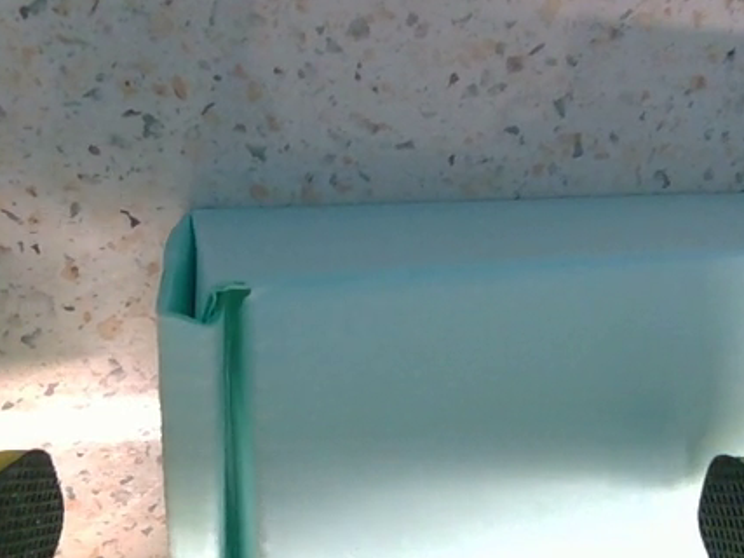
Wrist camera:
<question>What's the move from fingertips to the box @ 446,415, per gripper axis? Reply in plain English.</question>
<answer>Along the gripper's own axes, the box @ 446,415 is offset from the fingertips by 0.3 in right, 0.6 in up and 0.1 in back.</answer>
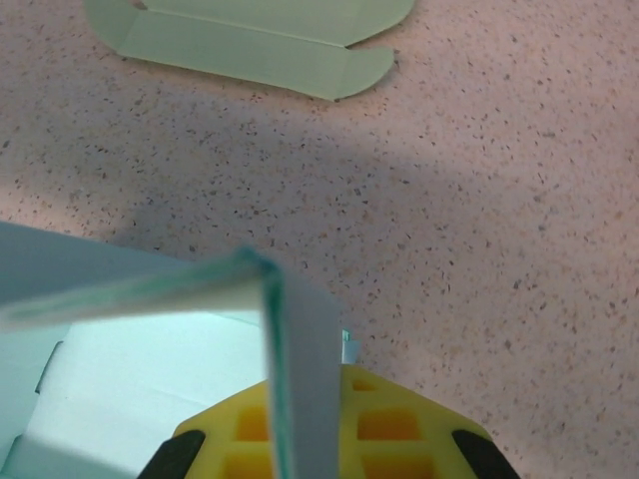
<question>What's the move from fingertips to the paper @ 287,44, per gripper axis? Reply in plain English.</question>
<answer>Along the gripper's own axes, the paper @ 287,44 is offset from the fingertips by 1.0 in left, 3.0 in up and 8.4 in forward.</answer>
